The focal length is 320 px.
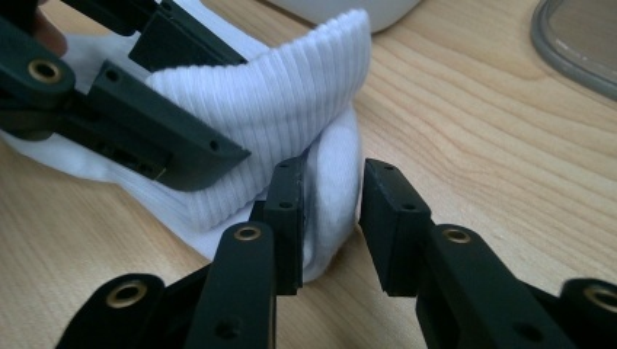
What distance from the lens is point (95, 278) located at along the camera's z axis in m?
0.112

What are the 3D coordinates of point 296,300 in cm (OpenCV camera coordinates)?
(-0.4, 4.2, 10.6)

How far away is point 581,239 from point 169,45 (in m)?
0.161

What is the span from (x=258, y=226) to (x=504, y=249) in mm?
91

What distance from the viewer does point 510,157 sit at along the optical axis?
0.128 metres

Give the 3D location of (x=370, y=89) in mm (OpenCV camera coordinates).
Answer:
(29, -40, 148)

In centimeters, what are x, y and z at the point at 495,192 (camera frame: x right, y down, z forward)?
(7.2, 0.7, 12.1)

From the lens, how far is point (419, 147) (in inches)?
5.21

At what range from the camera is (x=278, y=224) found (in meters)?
0.071

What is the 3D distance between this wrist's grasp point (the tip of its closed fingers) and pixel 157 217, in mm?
66

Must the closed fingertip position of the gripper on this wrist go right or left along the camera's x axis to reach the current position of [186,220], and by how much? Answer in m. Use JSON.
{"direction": "left", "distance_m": 0.048}

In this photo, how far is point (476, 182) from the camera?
0.124m

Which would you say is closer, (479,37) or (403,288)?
(403,288)

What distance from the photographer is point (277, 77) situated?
83mm

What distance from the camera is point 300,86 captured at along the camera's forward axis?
3.35 inches

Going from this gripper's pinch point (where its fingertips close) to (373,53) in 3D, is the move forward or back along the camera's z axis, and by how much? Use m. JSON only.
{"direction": "forward", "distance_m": 0.047}

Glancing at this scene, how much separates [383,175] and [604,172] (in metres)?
0.103

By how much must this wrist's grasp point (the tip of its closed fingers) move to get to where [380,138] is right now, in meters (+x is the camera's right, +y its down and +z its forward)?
(0.022, -0.022, 0.023)

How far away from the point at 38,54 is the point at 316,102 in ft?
0.217

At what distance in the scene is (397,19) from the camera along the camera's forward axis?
0.159 m

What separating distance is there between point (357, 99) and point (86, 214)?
4.84 inches

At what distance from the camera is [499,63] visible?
0.153m

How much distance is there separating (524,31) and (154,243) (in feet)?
0.659

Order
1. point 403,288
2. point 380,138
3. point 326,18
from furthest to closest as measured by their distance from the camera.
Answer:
point 326,18, point 380,138, point 403,288

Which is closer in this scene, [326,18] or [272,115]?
[272,115]

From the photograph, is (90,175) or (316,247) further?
(90,175)

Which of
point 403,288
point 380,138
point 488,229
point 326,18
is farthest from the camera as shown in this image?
point 326,18
